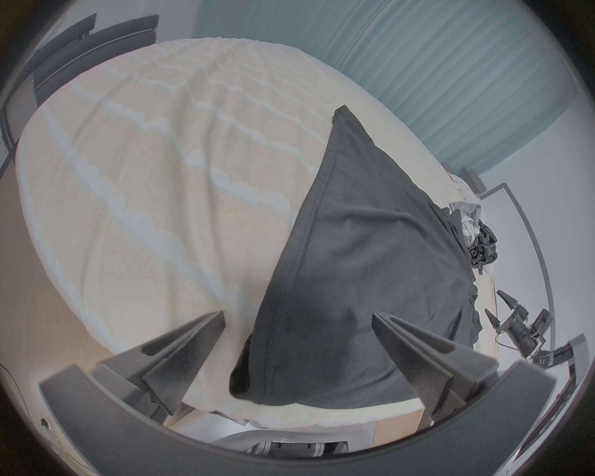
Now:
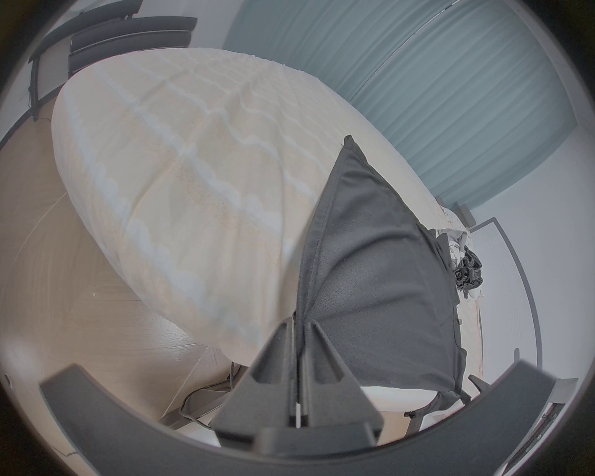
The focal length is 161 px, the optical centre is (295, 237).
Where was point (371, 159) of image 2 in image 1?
[369, 129]
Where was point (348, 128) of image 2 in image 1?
[338, 99]
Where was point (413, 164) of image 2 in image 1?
[414, 130]
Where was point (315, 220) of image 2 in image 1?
[296, 258]
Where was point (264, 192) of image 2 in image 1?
[218, 234]
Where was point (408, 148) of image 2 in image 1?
[407, 113]
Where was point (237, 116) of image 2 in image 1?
[183, 119]
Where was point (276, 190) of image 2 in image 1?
[236, 223]
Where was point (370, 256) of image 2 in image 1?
[376, 283]
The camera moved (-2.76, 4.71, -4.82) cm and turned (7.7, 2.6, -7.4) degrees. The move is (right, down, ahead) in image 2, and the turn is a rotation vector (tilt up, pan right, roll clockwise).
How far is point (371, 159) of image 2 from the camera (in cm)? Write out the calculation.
Match in image 1: (369, 129)
Lens distortion: too large to triangulate
Estimated depth ≈ 41.7 cm
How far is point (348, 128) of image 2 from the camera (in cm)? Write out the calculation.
Match in image 1: (338, 99)
Lens distortion: too large to triangulate
Estimated depth ≈ 46.9 cm
